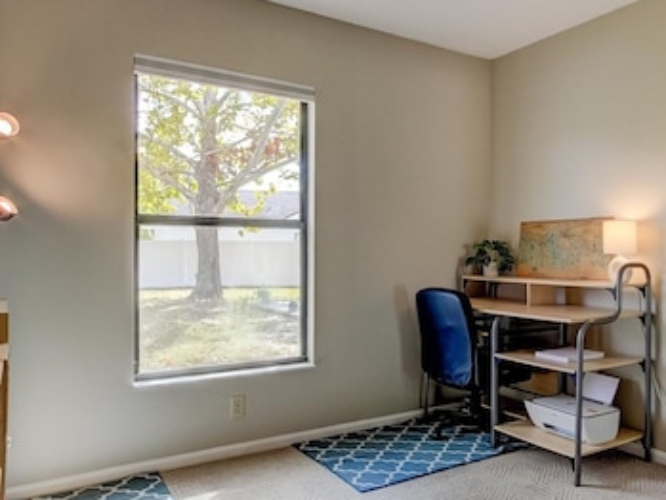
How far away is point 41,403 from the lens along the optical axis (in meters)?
2.90

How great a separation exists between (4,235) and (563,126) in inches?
125

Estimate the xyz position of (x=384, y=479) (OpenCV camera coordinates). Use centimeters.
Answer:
(28, 118, 288)

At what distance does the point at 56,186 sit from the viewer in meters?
2.94

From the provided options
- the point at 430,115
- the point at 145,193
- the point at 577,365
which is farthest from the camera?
the point at 430,115

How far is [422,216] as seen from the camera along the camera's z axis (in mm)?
3927

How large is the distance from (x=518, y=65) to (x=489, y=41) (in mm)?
307

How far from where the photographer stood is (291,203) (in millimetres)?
3588

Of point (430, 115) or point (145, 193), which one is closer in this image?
point (145, 193)

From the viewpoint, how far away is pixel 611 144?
321 cm

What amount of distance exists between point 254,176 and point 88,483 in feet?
5.94

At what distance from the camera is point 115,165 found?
3063 mm

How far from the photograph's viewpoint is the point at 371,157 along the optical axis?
374 centimetres

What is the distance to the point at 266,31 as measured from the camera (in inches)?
134

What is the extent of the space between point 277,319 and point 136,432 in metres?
0.96

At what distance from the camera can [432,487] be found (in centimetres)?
277

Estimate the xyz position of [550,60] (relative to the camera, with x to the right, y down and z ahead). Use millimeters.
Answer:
(1485, -1292, 3649)

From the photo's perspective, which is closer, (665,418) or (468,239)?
(665,418)

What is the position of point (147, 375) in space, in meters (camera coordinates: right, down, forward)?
(-0.95, 0.66, 3.19)

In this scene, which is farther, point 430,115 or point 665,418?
point 430,115

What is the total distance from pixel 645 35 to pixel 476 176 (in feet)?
4.94

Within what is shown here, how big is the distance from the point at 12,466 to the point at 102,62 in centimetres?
197

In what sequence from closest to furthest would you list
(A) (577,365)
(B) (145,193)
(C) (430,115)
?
1. (A) (577,365)
2. (B) (145,193)
3. (C) (430,115)
